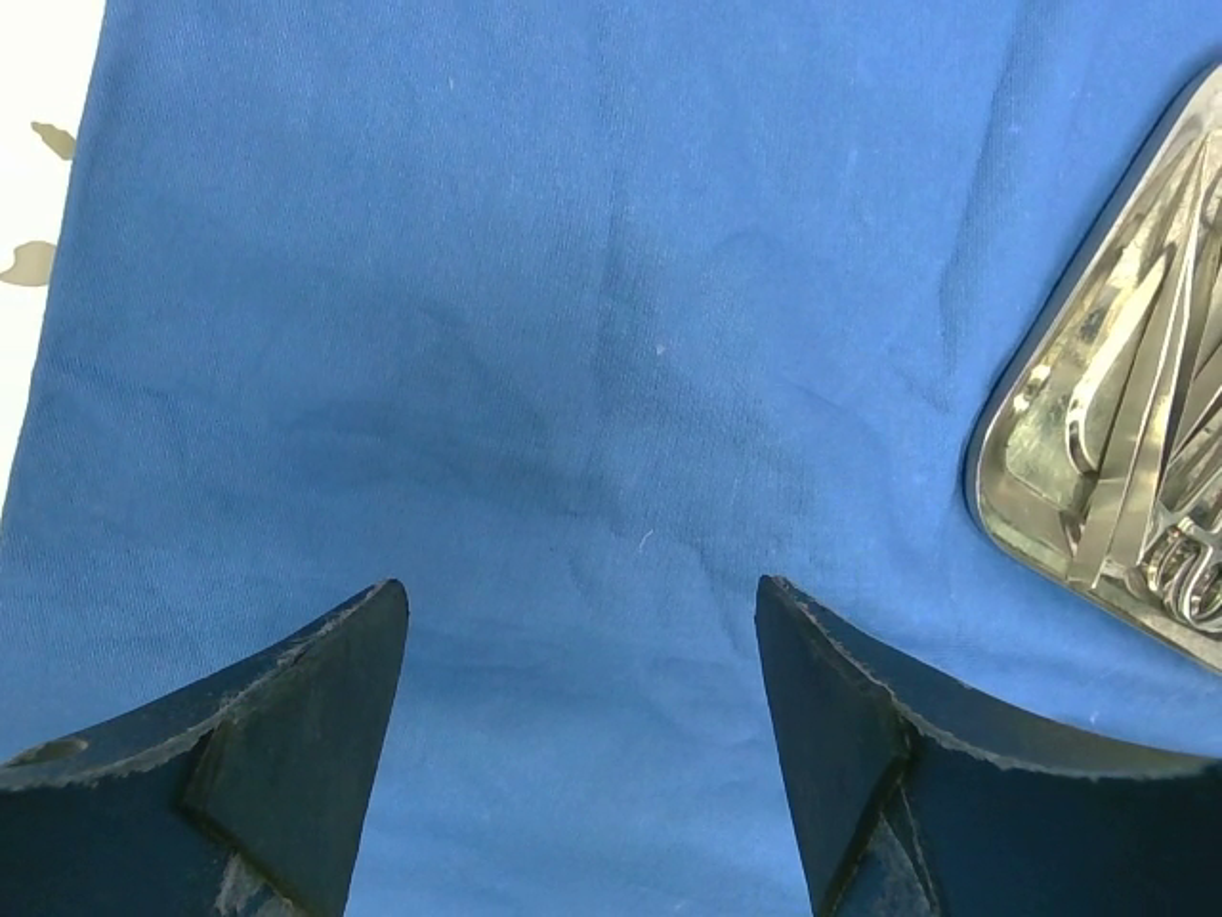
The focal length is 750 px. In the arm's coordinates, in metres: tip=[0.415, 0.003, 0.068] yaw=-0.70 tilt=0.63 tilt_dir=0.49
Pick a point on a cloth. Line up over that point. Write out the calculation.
Cloth: at (575, 316)
Going straight down, the gripper lands at: (541, 511)
Gap right in the image ~ 0.009 m
Gap up in the image ~ 0.050 m
Image right, in the arm's axes = (cos(yaw), sin(yaw)) = (cos(-0.70), sin(-0.70)) = (0.765, -0.644)
Image up, in the arm's axes = (-sin(yaw), cos(yaw)) = (0.644, 0.765)
Move = gap right * image right + gap up * image up = 0.009 * (0.765, -0.644) + 0.050 * (0.644, 0.765) = (0.039, 0.032) m
New position = tip + move = (0.415, 0.003) + (0.039, 0.032) = (0.454, 0.035) m
Length of the move = sqrt(0.039**2 + 0.032**2) = 0.050 m
Lined up already (within 0.02 m)? 0.050 >= 0.02, so no
